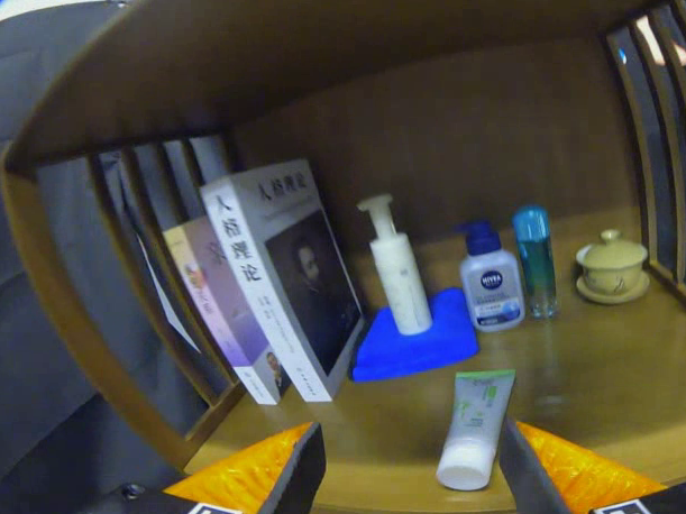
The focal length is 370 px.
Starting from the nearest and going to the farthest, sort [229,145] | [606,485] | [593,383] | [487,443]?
[606,485] < [487,443] < [593,383] < [229,145]

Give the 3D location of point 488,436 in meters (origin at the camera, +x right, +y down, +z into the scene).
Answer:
(0.093, 0.138, 0.204)

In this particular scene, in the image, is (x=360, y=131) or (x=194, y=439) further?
(x=360, y=131)

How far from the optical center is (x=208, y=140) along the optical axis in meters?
0.484

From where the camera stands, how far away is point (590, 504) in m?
0.058

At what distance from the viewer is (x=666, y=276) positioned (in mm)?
310

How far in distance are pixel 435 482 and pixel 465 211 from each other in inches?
14.06

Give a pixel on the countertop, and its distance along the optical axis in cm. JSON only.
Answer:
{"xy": [645, 382], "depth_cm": 21.0}

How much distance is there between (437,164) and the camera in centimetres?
43.6

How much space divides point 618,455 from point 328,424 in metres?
0.258

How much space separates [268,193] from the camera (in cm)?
35.0

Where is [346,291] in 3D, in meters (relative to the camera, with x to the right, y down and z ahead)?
(0.004, 0.048, 0.453)

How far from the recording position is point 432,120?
1.374 ft

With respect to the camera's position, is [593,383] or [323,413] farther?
[323,413]

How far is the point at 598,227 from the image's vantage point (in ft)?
1.266

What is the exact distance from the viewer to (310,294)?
373 millimetres

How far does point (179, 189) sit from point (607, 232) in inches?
20.10

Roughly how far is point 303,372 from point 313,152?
1.053 feet
